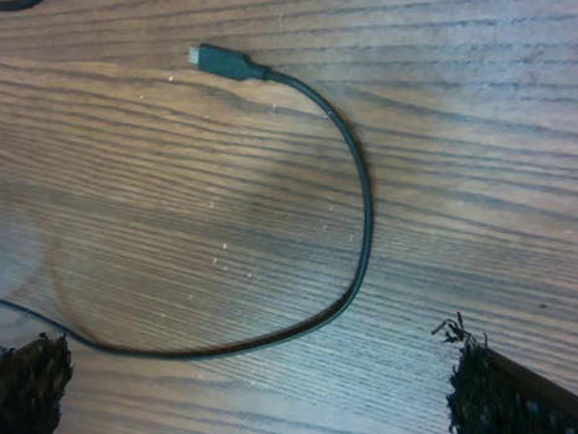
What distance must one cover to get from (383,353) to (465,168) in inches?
3.73

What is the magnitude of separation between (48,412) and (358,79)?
157 millimetres

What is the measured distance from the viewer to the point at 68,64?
8.15 inches

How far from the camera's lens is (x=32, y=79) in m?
0.215

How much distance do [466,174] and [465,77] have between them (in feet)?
0.127

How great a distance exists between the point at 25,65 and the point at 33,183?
67 millimetres

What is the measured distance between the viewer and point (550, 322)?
0.174m

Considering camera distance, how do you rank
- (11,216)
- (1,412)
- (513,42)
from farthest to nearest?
1. (11,216)
2. (513,42)
3. (1,412)

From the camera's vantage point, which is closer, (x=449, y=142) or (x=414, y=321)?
(x=449, y=142)

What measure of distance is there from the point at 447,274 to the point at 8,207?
259mm

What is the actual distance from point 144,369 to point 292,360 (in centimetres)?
9.8

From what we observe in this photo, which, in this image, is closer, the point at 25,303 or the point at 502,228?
the point at 502,228

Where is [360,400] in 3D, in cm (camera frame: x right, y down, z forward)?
(3.6, 9.4, 20.7)

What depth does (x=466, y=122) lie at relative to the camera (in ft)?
0.540

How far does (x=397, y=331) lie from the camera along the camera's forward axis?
193 mm

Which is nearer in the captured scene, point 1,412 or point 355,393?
point 1,412

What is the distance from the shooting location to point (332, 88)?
17.5cm

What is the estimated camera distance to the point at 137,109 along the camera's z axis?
20.2 centimetres

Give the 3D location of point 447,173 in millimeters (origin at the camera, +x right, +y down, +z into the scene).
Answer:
(66, -18, 171)

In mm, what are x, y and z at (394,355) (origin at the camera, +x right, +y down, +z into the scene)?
(51, 67, 196)

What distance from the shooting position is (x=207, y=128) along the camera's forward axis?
0.194m

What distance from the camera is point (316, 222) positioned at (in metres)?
0.191

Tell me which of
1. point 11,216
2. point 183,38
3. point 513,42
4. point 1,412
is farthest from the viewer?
point 11,216
